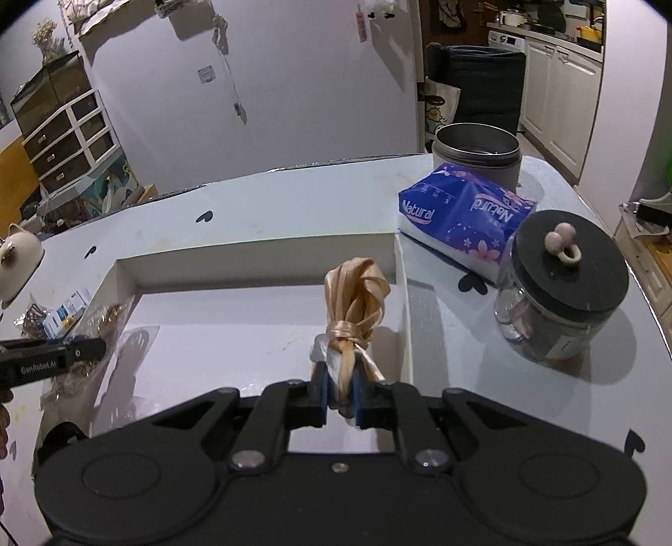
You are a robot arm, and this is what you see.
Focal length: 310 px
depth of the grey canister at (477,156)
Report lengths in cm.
About 30 cm
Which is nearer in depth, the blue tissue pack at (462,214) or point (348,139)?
The blue tissue pack at (462,214)
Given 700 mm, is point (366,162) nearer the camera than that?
Yes
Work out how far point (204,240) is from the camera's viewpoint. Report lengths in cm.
About 38 cm
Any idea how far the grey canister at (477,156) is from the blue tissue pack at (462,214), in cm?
About 10 cm
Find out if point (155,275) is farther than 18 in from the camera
No
